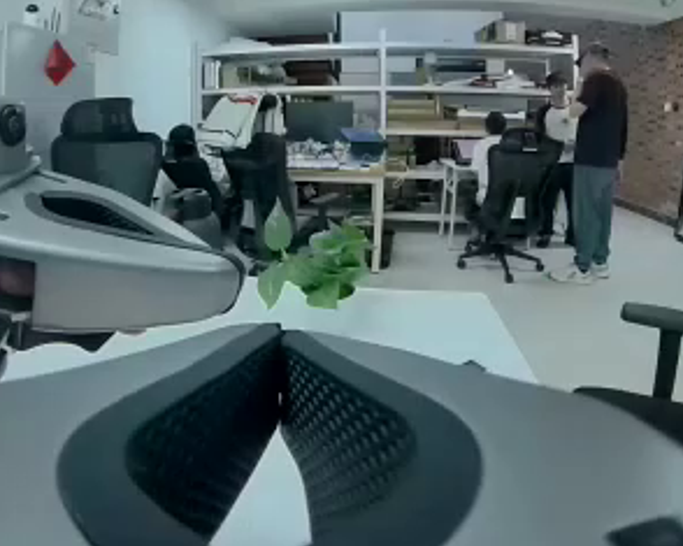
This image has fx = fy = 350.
the spot at column 214, row 119 depth value (meters) ... 1.51
the spot at column 31, row 17 depth (meters) ... 0.83
depth to the spot at column 456, row 133 (meters) ... 3.05
closer to viewer the spot at column 233, row 121 vs the spot at column 514, row 286 ... spot at column 233, row 121
extra depth of the spot at column 440, row 152 over the spot at column 138, row 45 (meters) ... 1.67
